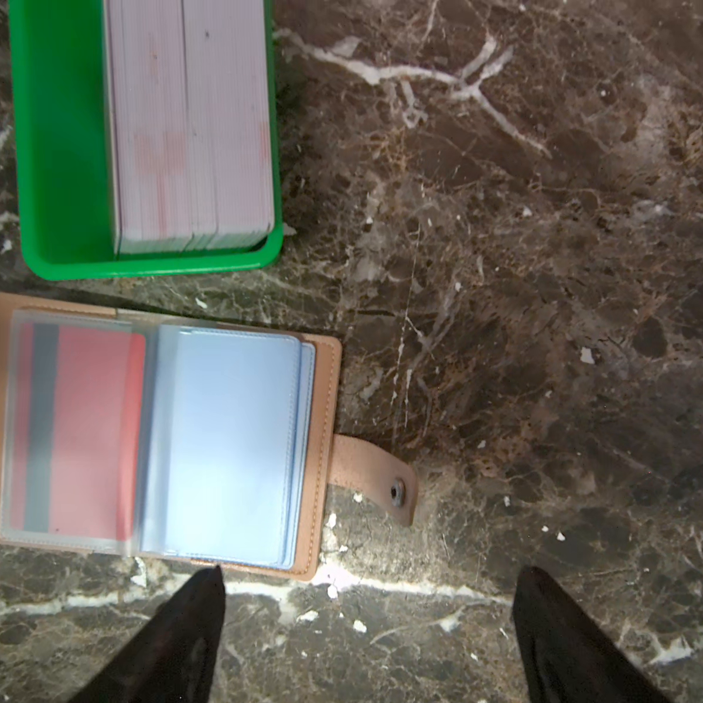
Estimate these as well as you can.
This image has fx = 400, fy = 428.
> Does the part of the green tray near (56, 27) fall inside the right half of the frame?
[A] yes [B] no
B
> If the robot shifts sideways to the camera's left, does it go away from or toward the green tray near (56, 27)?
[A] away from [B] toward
B
